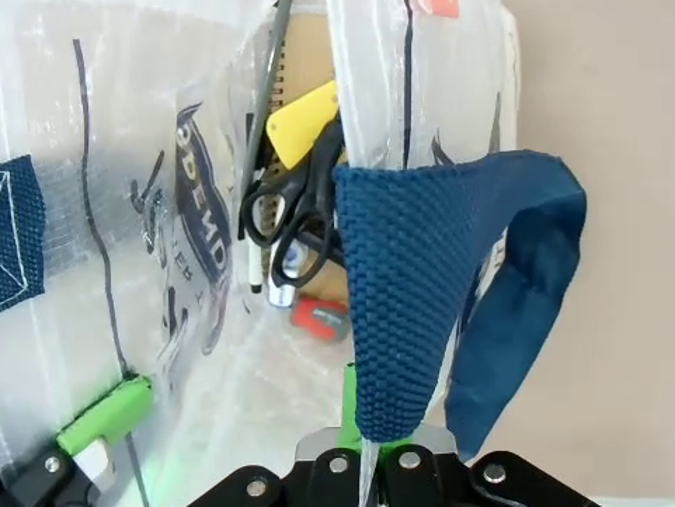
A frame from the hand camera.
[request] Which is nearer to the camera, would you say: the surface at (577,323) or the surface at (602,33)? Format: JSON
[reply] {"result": "surface at (602,33)"}
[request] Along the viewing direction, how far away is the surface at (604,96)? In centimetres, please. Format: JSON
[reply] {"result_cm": 30.5}
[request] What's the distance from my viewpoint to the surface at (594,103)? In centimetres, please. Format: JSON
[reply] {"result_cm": 30.8}
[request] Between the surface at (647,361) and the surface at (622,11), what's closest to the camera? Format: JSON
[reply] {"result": "surface at (622,11)"}
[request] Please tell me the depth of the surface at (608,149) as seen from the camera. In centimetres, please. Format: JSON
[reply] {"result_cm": 31.7}
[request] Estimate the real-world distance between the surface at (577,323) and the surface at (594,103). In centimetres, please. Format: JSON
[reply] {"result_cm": 17.1}
